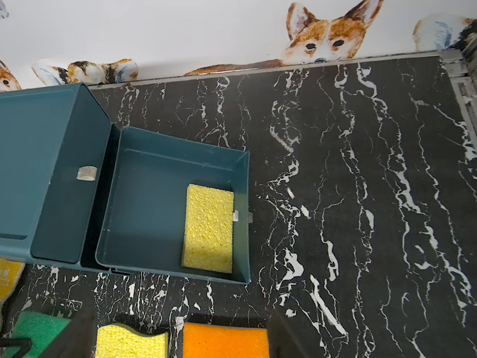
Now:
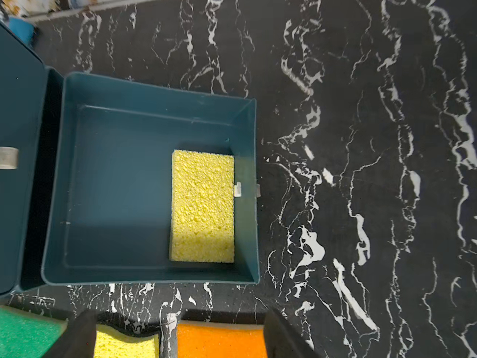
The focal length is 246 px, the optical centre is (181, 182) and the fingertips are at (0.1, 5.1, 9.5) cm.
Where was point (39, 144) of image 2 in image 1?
[101, 171]
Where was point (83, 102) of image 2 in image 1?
[127, 147]
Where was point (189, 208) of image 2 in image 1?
[198, 227]
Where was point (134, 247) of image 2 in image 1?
[155, 254]
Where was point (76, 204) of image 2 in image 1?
[115, 218]
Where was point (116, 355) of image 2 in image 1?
[131, 348]
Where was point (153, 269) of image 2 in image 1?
[168, 272]
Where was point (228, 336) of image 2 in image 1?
[225, 333]
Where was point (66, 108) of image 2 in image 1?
[119, 149]
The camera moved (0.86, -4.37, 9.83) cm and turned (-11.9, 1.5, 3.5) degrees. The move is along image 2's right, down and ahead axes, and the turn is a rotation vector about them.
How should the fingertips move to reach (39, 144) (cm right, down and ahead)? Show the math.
Match in image 1: (101, 171)
Lens distortion: small
With the camera's turn undone = (101, 171) rotated by (11.9, -1.5, -3.5) degrees = (89, 124)
Parallax in x = 89 - 39 = 50 px
Pixels from centre = 89 - 181 = -92 px
Depth = (focal length × move right - pixels from centre × move ahead) / parallax = (246 × 0.86 - (-92) × 9.83) / 50 = (211.56 - (-904.36)) / 50 = 1115.92 / 50 = 22.3 cm
Right of the camera ≈ -12.8 cm
Down from the camera ≈ -3.2 cm
Offset = (right, down, depth) - fingertips = (-12.8, -3.2, 22.3) - (0.1, 5.1, 9.5) = (-12.9, -8.3, 12.8) cm
Between the fingers? no
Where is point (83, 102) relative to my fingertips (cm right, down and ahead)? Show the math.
Match in image 1: (127, 147)
Lens distortion: small
With the camera's turn undone = (127, 147) rotated by (11.9, -1.5, -3.5) degrees = (113, 96)
Parallax in x = 113 - 83 = 30 px
Pixels from centre = 113 - 181 = -68 px
Depth = (focal length × move right - pixels from centre × move ahead) / parallax = (246 × 0.86 - (-68) × 9.83) / 30 = (211.56 - (-668.44)) / 30 = 880 / 30 = 29.3 cm
Right of the camera ≈ -11.7 cm
Down from the camera ≈ -8.8 cm
Offset = (right, down, depth) - fingertips = (-11.7, -8.8, 29.3) - (0.1, 5.1, 9.5) = (-11.8, -13.9, 19.8) cm
Between the fingers? no
